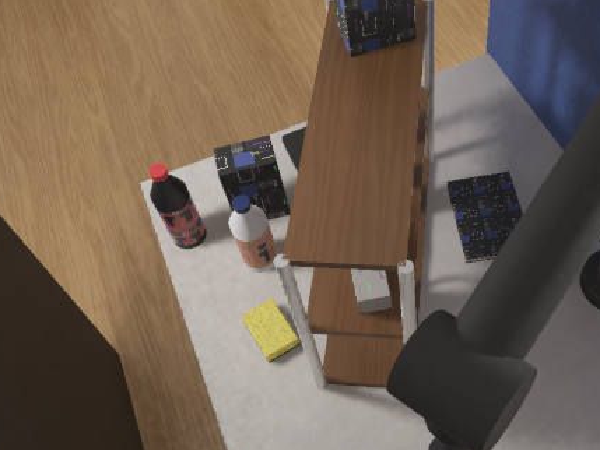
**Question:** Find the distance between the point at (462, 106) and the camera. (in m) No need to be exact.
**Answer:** 1.5 m

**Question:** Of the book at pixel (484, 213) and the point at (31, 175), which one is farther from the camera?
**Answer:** the point at (31, 175)

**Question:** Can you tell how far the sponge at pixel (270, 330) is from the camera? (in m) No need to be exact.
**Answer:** 1.3 m

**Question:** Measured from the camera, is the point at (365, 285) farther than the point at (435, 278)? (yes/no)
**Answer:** no

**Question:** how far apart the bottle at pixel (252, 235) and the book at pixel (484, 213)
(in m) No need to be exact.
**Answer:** 0.4 m

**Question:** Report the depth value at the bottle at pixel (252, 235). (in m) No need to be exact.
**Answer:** 1.3 m

